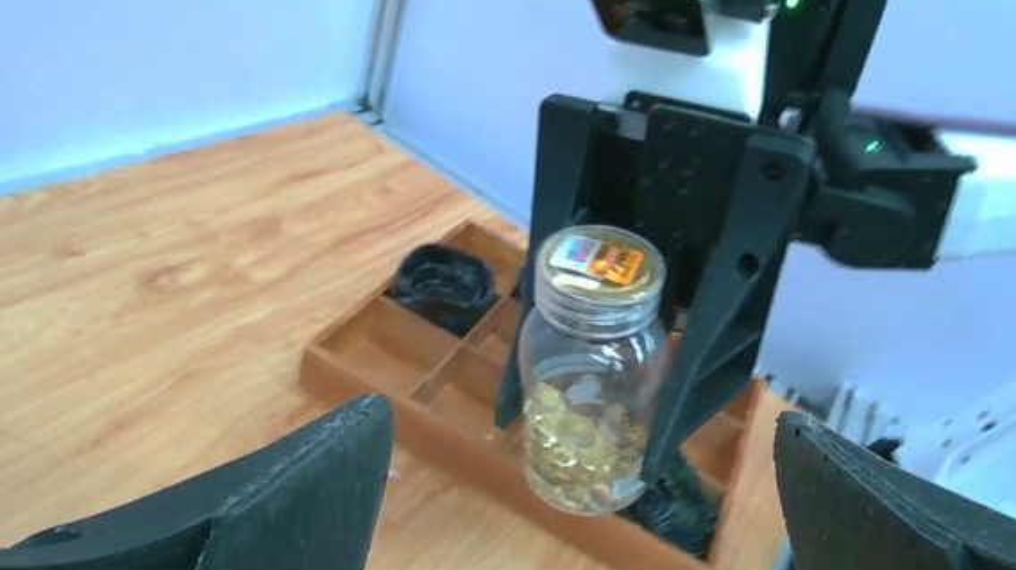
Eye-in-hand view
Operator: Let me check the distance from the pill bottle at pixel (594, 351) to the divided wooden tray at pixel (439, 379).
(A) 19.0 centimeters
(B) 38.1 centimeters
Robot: B
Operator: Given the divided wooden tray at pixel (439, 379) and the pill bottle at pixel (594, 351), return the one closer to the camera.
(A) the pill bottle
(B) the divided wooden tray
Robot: A
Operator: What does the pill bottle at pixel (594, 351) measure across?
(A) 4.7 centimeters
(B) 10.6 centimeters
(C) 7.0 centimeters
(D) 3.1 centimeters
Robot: A
